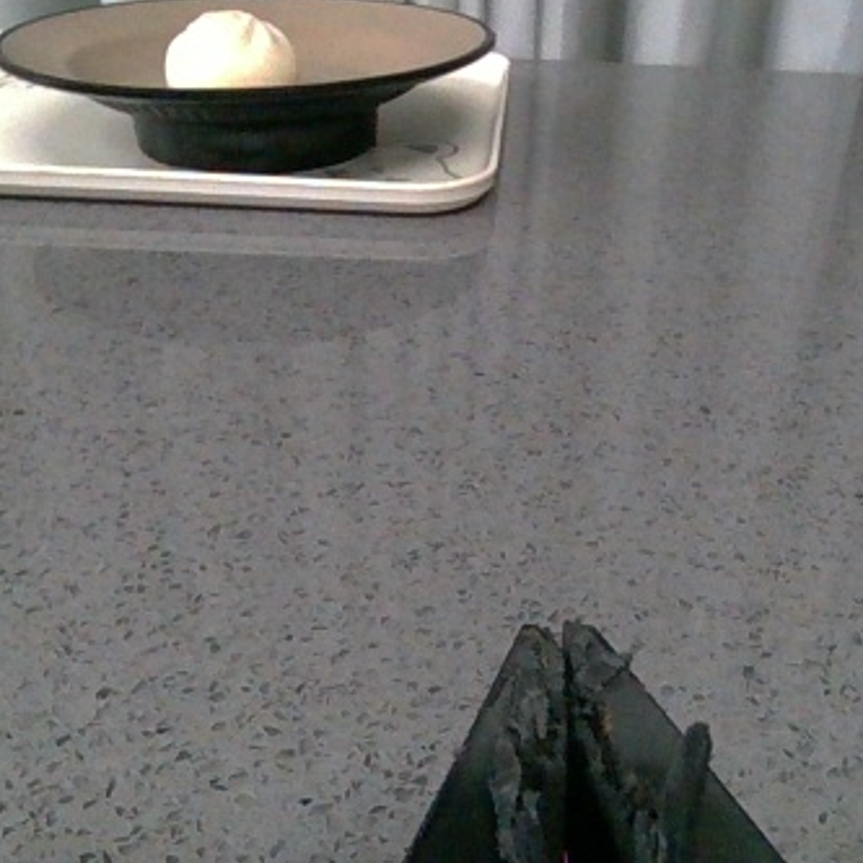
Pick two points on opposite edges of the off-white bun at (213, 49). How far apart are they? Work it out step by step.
Actual span ≈ 5.2 cm
Opposite edges: (169, 49), (291, 49)
Apparent span = 291 - 169 = 122 px
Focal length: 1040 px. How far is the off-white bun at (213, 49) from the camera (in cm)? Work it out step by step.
Depth = focal length * actual span / apparent span = 1040 * 5.2 / 122 = 44.3 cm
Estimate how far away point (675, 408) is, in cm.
29.0
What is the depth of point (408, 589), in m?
0.221
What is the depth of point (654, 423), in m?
0.283
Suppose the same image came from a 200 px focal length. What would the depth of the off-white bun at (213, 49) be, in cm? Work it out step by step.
Depth = focal length * actual span / apparent span = 200 * 5.2 / 122 = 8.5 cm
